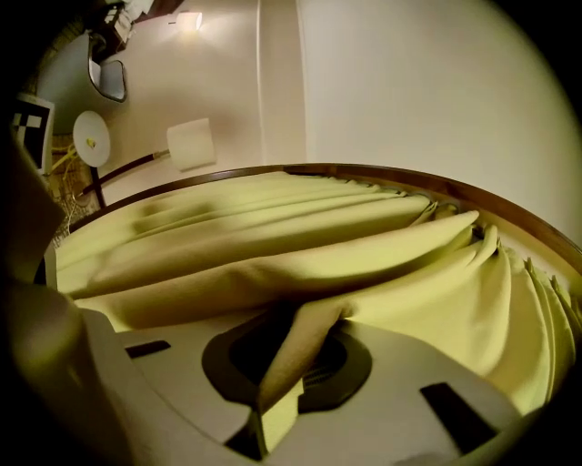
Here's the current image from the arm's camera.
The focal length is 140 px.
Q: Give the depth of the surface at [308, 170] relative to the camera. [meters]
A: 1.00
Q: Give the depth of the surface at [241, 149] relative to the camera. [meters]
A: 1.46
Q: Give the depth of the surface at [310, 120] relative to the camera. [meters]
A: 1.57
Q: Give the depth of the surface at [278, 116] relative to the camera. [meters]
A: 1.49
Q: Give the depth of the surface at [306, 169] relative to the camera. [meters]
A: 1.01
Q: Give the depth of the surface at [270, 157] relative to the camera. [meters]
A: 1.67
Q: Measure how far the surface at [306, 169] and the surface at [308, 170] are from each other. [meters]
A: 0.02
